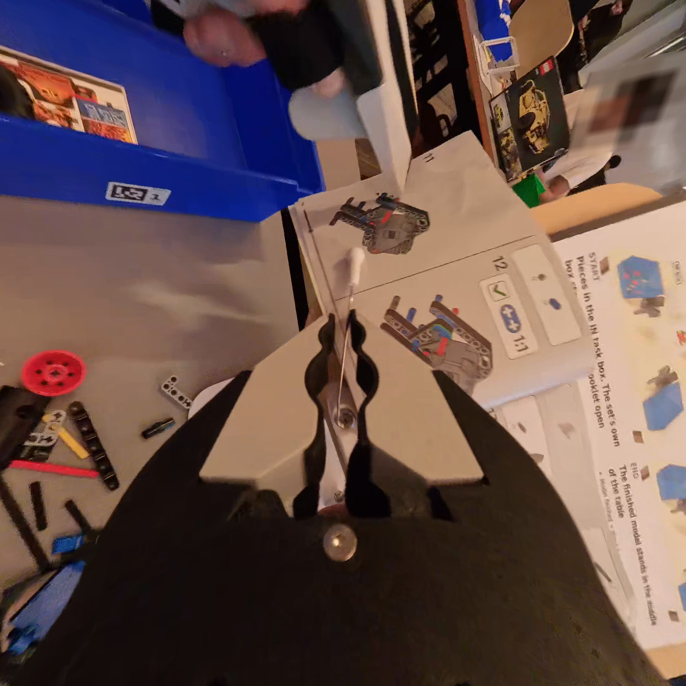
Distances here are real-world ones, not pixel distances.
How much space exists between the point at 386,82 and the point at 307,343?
12.3 centimetres

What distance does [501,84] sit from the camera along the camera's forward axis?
56.48 inches

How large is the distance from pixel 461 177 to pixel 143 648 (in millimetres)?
218

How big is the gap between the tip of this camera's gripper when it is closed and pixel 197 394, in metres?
0.191

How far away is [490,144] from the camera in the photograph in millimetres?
1304

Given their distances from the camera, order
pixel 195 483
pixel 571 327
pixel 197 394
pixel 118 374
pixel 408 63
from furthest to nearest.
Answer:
pixel 197 394
pixel 118 374
pixel 408 63
pixel 571 327
pixel 195 483

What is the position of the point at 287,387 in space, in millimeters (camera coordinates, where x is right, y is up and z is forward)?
(-17, -13, 87)

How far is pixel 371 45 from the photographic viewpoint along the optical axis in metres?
0.116

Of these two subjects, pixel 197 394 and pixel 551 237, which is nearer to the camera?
pixel 551 237

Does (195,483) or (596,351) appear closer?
(195,483)

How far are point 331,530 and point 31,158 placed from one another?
0.829 ft

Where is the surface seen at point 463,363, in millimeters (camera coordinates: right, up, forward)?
(62, -11, 149)

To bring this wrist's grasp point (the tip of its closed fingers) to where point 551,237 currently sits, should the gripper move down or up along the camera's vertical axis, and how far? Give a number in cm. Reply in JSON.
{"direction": "up", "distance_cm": 4.4}

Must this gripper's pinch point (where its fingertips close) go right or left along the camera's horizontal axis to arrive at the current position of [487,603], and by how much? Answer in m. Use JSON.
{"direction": "right", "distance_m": 0.021}

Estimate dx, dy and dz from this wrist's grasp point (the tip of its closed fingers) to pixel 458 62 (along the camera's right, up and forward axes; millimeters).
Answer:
(610, 1472, 1372)

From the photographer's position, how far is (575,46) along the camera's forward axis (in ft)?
10.935

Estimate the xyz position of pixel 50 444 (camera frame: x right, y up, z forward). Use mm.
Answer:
(-197, -68, 193)

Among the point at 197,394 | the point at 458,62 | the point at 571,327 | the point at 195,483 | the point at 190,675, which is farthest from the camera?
the point at 458,62

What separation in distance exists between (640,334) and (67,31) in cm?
47.6

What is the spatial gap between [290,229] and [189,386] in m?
0.231

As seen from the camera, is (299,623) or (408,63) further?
(408,63)

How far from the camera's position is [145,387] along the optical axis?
9.54 inches

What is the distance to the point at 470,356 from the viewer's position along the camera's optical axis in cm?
14.9

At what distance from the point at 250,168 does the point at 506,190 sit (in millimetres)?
286

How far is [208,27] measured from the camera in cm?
13.0

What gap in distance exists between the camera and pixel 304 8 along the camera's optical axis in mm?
114

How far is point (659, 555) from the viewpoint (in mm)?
185
